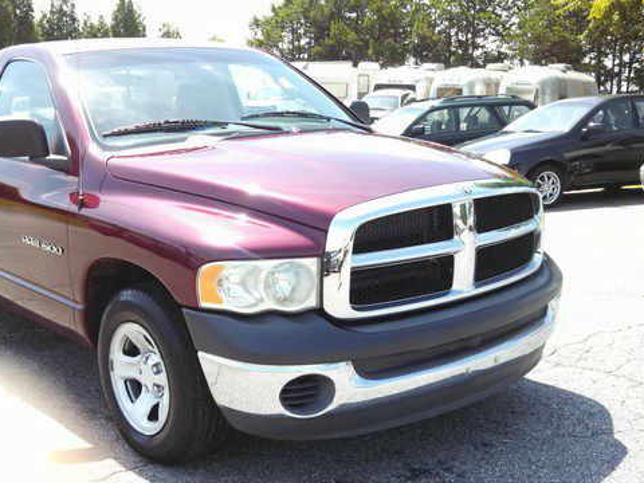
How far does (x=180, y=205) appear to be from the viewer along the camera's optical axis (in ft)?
10.2

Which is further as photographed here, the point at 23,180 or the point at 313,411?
the point at 23,180

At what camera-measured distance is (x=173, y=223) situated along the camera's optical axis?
9.86ft

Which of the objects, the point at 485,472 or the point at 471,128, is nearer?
the point at 485,472

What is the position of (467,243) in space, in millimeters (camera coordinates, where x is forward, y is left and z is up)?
(3127, -571, -8)

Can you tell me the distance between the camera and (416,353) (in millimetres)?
2937

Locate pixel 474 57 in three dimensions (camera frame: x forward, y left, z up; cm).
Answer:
(6533, -1248, 1514)

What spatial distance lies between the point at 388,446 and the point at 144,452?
3.48ft

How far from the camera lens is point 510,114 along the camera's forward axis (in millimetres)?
14348

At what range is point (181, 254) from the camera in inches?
114

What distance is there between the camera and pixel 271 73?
4.66 m

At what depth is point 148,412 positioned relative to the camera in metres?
3.32

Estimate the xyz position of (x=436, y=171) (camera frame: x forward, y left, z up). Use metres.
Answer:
(3.29, -0.47, 0.29)

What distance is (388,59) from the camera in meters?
69.0

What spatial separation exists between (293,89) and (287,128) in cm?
69

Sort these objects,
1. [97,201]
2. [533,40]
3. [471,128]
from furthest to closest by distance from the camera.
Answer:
1. [533,40]
2. [471,128]
3. [97,201]

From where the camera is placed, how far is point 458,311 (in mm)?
3069

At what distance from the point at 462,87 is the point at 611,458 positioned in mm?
25052

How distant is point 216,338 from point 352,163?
0.99m

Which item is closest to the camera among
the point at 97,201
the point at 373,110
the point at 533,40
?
the point at 97,201

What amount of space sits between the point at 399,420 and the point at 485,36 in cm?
6605

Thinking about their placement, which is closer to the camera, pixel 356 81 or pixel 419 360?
pixel 419 360

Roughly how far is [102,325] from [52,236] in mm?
573
